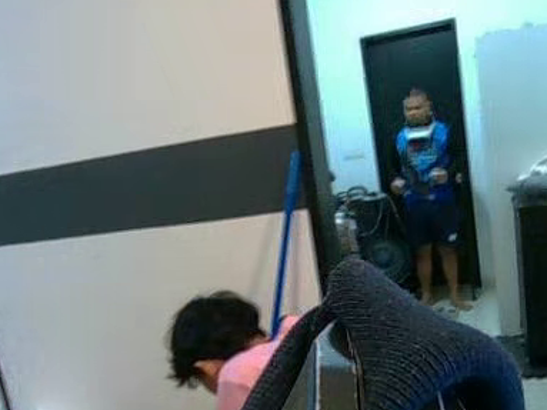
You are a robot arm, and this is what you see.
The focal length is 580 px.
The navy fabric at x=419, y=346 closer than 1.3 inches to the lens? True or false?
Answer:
False.
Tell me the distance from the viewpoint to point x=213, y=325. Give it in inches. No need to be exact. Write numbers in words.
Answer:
Forty-two inches.
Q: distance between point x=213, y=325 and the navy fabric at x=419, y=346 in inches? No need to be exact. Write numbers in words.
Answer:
Forty inches.
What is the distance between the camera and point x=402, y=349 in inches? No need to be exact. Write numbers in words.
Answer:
Three inches.
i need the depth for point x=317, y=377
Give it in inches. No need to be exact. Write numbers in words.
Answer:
Three inches.
